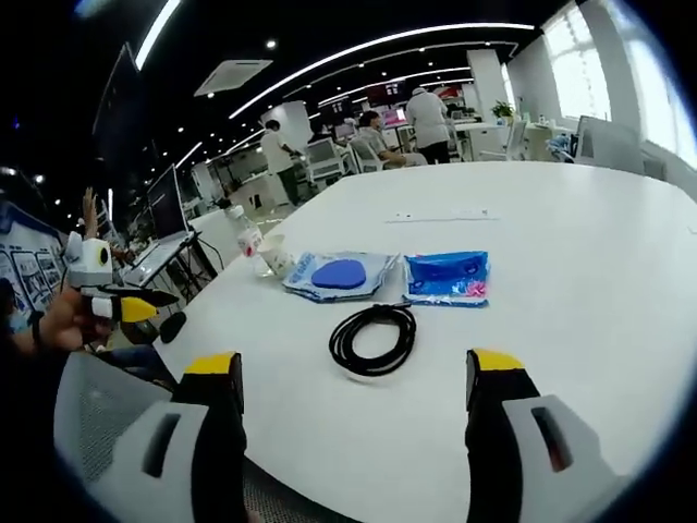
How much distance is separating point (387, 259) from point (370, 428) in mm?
286

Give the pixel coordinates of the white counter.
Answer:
(566,271)

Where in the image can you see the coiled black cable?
(374, 338)

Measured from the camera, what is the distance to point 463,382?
196 millimetres

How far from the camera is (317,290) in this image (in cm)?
40.6

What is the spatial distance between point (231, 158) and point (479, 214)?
5841 mm

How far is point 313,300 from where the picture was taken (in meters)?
0.40

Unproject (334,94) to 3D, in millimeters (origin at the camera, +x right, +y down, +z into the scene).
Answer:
(-406, -3844, 4434)

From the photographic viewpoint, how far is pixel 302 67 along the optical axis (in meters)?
3.22

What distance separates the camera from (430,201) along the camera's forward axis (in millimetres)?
617

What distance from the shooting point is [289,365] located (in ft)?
0.93

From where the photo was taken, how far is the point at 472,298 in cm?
28.5

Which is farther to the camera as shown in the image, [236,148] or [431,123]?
[236,148]

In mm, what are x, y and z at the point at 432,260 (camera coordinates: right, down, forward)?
(119, 4, 326)

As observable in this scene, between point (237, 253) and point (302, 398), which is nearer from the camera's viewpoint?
point (302, 398)

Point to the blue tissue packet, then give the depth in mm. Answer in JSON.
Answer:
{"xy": [447, 276], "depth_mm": 320}

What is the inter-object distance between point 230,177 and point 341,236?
552.5 cm

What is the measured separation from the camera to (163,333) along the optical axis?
400mm

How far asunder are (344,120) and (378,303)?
3588mm
